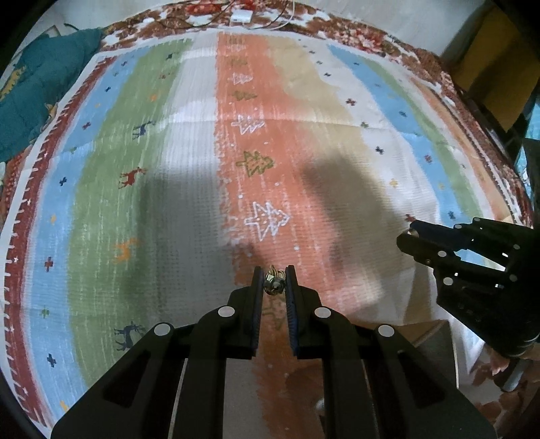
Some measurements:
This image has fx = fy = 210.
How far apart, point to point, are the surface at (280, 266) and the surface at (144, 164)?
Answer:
About 7.3 in.
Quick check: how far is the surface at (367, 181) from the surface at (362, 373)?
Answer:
About 9.4 in.
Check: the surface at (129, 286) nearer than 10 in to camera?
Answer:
Yes.
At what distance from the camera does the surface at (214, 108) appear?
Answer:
About 9.7 in.
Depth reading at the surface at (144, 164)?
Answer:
About 7.7 in.
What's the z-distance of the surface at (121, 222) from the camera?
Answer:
About 6.6 in.
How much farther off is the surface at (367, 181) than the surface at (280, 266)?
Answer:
About 2.4 in.
